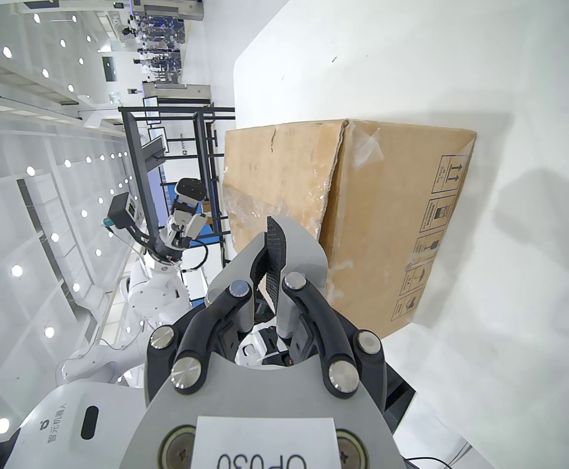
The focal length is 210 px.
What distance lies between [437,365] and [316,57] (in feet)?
1.617

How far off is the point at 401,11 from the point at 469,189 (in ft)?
0.680

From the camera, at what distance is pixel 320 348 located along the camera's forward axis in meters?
0.065

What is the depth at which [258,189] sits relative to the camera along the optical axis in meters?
0.250

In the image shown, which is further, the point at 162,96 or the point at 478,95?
the point at 162,96

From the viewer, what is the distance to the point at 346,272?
0.538 ft

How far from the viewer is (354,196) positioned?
139mm

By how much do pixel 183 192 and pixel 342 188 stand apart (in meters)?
0.365

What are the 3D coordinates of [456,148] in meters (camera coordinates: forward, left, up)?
(0.169, -0.155, 0.069)

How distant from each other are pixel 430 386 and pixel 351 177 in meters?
0.315

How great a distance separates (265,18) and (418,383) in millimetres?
2323

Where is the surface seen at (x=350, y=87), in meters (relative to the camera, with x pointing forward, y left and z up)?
(0.299, -0.111, 0.208)

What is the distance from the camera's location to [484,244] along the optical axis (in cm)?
18.6

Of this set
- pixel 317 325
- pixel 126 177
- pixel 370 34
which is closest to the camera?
pixel 317 325

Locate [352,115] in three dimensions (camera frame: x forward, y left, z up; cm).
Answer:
(30.6, -11.6, 16.8)

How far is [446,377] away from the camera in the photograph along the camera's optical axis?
0.787 feet

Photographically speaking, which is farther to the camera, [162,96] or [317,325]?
[162,96]

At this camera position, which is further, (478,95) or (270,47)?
(270,47)

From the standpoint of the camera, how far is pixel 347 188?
135 millimetres

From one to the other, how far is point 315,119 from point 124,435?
691 mm

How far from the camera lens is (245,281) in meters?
0.089

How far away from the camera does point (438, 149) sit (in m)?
0.159

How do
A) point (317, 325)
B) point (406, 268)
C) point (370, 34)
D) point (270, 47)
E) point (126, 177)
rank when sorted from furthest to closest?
1. point (126, 177)
2. point (270, 47)
3. point (370, 34)
4. point (406, 268)
5. point (317, 325)
